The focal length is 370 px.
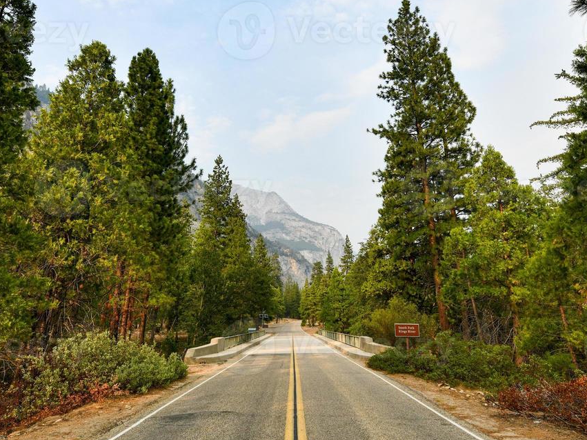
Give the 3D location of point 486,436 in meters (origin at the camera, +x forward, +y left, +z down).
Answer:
(7.59, -3.89, 4.34)

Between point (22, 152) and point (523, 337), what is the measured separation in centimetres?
1942

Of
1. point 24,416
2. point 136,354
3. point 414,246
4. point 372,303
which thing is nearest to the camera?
point 24,416

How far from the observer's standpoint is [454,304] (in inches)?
960

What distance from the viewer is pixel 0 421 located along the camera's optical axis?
973cm

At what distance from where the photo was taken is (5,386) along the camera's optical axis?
13.9m

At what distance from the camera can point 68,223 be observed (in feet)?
46.0

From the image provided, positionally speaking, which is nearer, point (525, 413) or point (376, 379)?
point (525, 413)

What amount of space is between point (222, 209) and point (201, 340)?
1830 cm

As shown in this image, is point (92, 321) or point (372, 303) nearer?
point (92, 321)

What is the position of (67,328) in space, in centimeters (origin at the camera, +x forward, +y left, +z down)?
(1529, 926, 442)

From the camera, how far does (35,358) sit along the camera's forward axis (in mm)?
11277

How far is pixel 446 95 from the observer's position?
23.0m

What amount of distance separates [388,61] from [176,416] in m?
23.6

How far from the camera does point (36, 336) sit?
46.7ft

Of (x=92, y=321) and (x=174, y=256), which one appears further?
(x=174, y=256)

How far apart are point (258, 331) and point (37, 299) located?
47274mm

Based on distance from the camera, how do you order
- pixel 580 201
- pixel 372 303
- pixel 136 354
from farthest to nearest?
pixel 372 303, pixel 136 354, pixel 580 201

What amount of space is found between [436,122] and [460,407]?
16770mm

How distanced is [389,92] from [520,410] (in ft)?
65.6

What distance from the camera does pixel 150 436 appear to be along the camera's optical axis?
24.7 ft

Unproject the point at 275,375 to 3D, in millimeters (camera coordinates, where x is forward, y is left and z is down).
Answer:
(15558, 752, 6428)

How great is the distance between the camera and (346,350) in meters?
28.6
